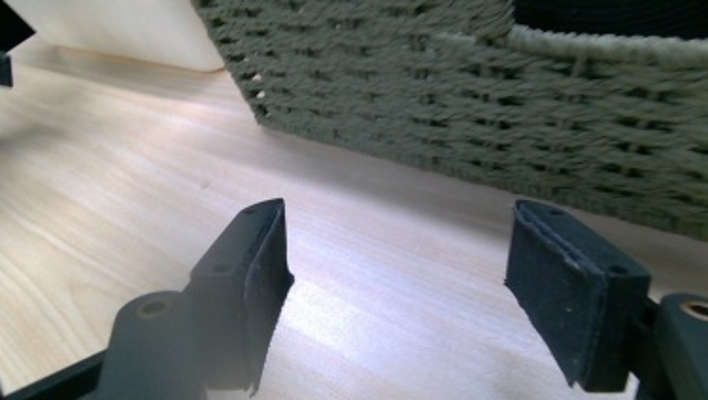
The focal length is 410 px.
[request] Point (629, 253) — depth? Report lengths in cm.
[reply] 14.3
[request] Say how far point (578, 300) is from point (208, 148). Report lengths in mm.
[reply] 225
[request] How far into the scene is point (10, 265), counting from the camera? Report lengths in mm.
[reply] 230
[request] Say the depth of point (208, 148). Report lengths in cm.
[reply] 25.0
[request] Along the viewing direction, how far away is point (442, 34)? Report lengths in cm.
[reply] 13.5
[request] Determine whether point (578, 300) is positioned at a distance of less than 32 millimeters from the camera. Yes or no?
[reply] no
